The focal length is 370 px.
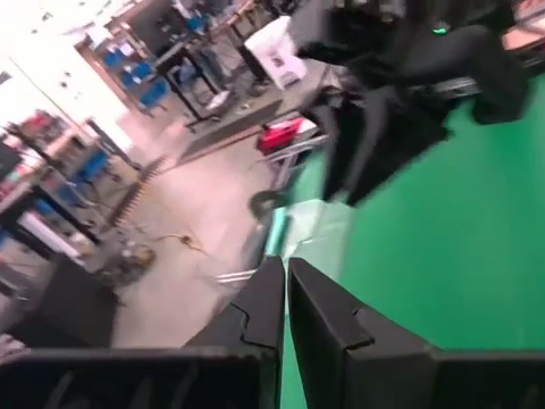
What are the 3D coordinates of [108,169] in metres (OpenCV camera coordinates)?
(-2.179, -0.459, 4.751)

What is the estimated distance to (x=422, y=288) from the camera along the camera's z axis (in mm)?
409

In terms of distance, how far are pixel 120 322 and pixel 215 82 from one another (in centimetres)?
340.1

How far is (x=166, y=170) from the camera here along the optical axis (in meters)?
4.37

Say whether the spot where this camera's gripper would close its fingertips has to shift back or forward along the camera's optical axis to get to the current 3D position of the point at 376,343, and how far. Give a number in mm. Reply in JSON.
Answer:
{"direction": "back", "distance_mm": 50}

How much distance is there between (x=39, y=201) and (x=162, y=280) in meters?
1.65

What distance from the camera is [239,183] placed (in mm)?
3027

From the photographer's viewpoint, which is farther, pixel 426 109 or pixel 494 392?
pixel 426 109

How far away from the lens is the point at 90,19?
16.359 ft

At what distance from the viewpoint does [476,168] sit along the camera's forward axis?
49.3cm

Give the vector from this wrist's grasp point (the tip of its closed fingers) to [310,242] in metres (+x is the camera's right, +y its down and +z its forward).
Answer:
(0.054, 0.039, 0.462)

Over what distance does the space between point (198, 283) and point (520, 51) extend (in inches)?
80.83

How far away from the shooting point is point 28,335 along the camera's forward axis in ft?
6.53

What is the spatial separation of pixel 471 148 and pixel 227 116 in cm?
420.9

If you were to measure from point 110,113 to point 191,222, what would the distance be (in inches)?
127.25

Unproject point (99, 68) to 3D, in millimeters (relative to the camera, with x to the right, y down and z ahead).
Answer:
(-2531, -1980, 5216)

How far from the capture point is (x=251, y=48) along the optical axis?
3.64 metres

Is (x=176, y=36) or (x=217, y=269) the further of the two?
(x=176, y=36)

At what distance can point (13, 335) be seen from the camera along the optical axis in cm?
196.1

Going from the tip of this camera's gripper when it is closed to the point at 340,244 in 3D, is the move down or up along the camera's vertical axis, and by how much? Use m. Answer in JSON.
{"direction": "down", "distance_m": 0.038}

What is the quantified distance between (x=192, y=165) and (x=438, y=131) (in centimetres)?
393.6

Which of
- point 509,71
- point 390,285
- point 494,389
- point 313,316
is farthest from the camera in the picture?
point 390,285

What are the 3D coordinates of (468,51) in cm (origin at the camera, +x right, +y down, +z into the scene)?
(10.0, -7.8, 19.3)

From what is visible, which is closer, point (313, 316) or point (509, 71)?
point (313, 316)

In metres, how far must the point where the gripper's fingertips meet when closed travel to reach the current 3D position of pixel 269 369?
0.07

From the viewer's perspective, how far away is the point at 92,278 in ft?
8.50

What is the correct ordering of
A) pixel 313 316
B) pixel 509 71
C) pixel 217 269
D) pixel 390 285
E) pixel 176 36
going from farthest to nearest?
pixel 176 36 → pixel 217 269 → pixel 390 285 → pixel 509 71 → pixel 313 316
